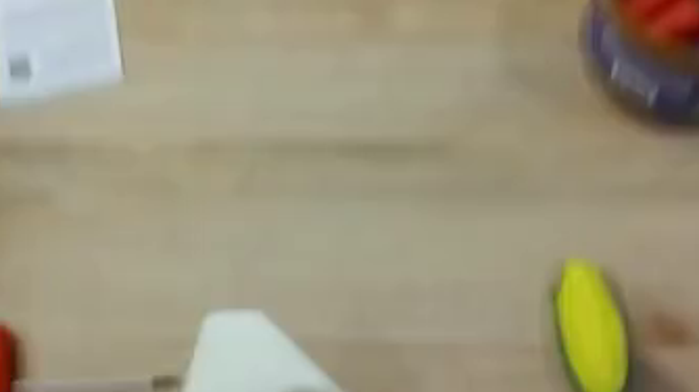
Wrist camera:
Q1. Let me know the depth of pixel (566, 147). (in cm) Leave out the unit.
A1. 50.8

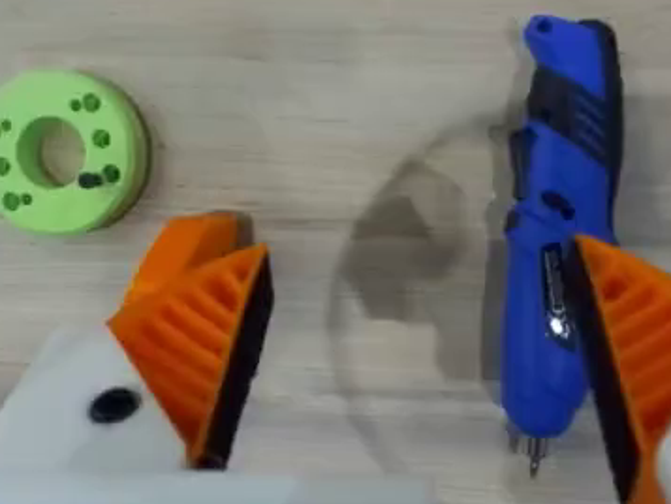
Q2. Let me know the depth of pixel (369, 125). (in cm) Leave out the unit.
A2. 36.8

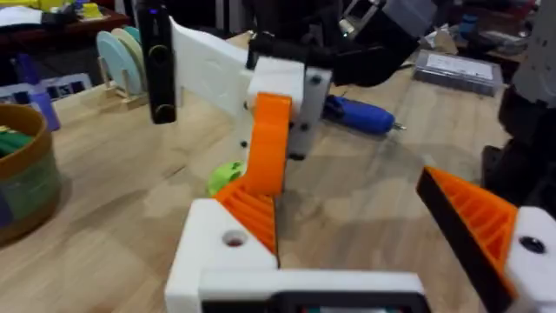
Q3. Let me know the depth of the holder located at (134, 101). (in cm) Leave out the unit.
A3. 57.2

